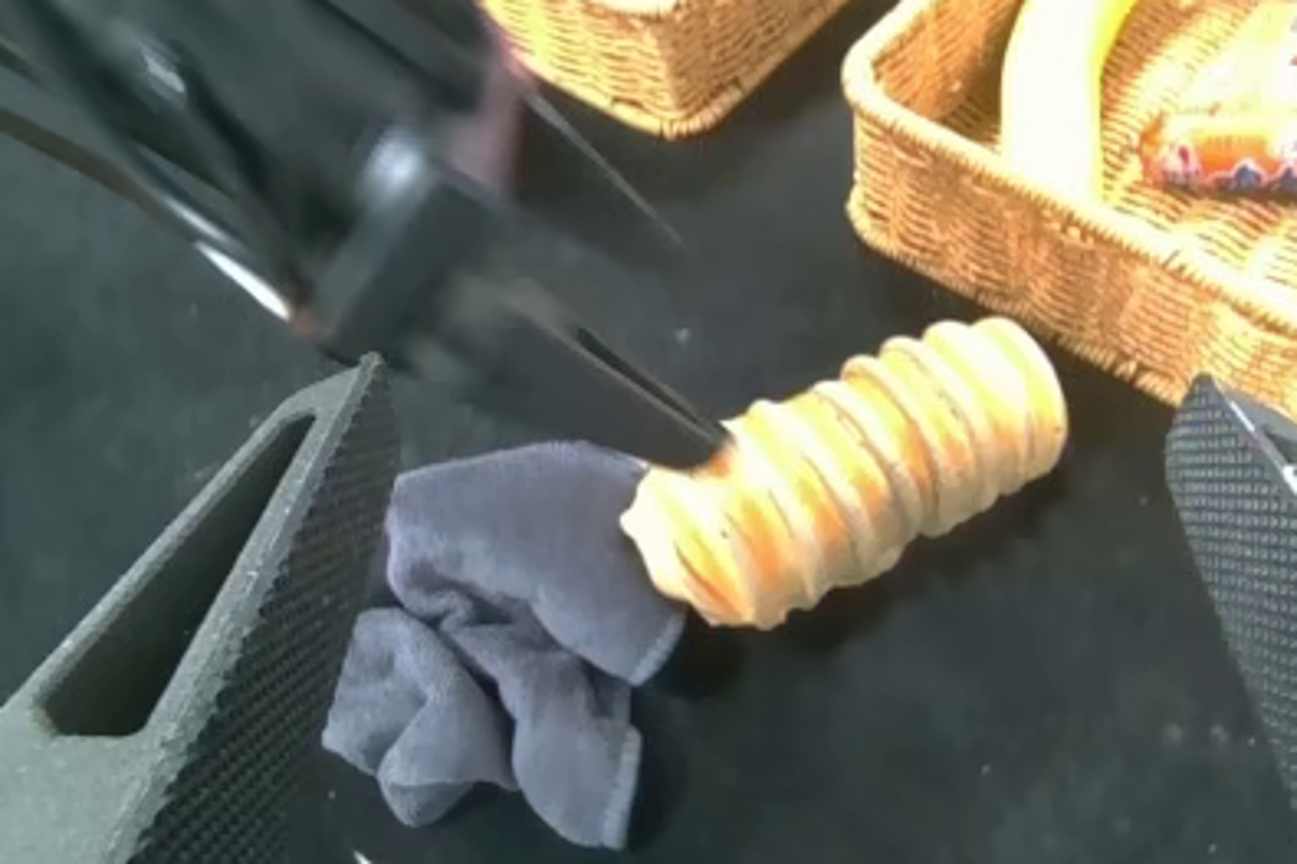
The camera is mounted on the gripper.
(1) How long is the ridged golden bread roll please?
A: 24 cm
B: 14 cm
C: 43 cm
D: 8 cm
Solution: B
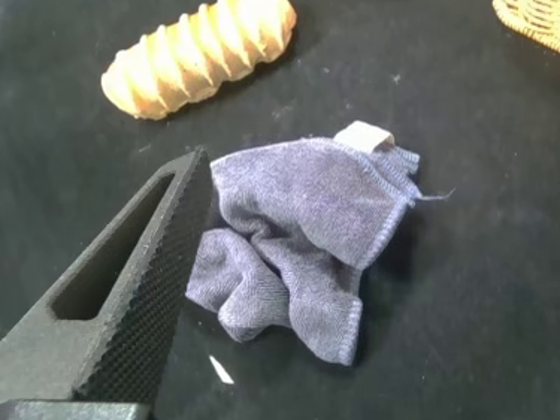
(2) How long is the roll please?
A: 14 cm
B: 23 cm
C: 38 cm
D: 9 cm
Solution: A
